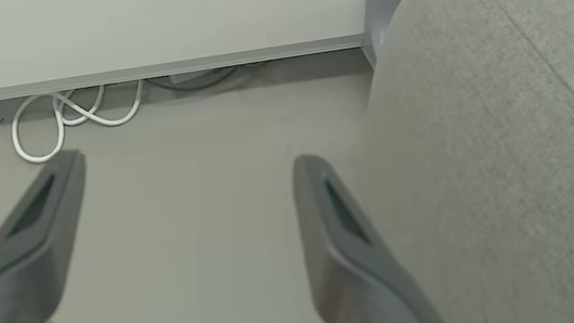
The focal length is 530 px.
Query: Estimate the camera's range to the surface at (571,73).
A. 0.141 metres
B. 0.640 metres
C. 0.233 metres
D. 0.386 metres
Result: C. 0.233 metres
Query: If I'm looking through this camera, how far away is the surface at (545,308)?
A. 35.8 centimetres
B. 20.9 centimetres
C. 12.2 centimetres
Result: B. 20.9 centimetres
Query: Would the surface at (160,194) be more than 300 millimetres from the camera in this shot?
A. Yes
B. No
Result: A. Yes
